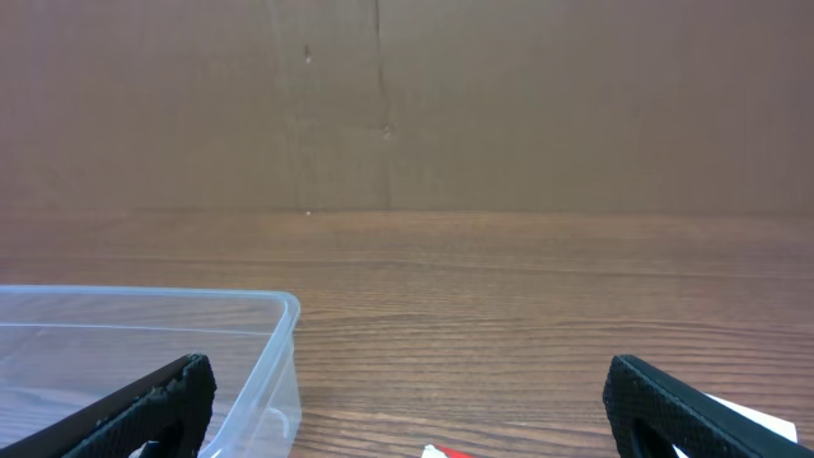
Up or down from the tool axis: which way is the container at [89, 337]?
down
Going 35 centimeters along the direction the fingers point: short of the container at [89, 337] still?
nope
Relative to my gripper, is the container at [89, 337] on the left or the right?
left
